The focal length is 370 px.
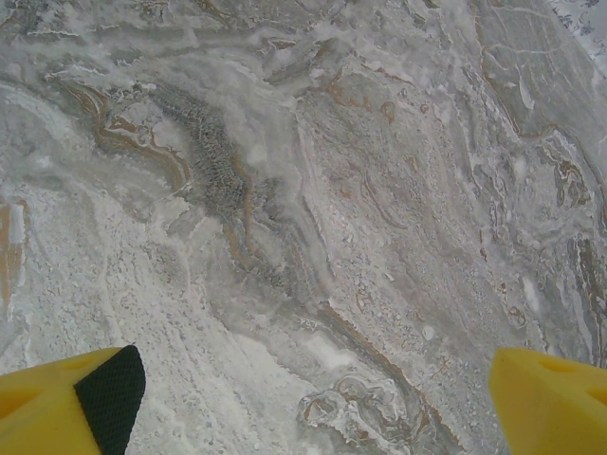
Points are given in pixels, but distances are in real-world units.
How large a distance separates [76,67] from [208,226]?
11.2 centimetres

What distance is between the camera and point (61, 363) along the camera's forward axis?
0.08 metres

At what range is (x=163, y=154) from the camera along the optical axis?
8.47 inches

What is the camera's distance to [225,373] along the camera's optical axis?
0.22m

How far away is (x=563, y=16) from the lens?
372 mm

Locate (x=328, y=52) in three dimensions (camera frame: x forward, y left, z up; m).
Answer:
(0.263, -0.015, 0.125)

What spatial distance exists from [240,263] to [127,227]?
0.218ft

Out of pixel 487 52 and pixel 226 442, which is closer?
pixel 226 442

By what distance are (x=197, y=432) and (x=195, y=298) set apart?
76 millimetres

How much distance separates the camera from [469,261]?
11.65 inches

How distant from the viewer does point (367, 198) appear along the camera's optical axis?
26.5cm

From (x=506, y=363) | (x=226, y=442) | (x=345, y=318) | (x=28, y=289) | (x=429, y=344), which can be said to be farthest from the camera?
(x=429, y=344)

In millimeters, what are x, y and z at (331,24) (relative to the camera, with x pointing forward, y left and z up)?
(266, -17, 147)

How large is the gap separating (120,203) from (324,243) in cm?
12.5

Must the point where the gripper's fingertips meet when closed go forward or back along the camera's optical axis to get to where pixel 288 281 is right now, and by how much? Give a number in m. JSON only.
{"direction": "forward", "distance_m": 0.145}

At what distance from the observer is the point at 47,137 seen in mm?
194

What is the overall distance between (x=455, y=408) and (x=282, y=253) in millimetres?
180

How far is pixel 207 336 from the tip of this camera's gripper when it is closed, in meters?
0.14

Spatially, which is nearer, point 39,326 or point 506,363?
point 506,363

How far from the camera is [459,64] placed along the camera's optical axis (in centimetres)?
31.0

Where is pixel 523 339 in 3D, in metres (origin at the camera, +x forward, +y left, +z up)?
(0.312, -0.182, -0.094)

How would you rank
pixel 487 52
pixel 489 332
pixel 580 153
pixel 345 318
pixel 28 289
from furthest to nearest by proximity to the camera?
pixel 580 153, pixel 487 52, pixel 489 332, pixel 345 318, pixel 28 289

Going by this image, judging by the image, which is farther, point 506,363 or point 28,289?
point 28,289

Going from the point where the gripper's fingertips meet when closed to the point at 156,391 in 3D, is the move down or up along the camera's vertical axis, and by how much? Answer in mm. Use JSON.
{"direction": "down", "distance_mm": 55}

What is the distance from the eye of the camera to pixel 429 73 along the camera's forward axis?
297 mm

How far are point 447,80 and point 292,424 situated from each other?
28.3 cm

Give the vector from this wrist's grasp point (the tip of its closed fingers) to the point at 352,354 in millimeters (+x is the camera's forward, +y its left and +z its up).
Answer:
(157, -28, -50)
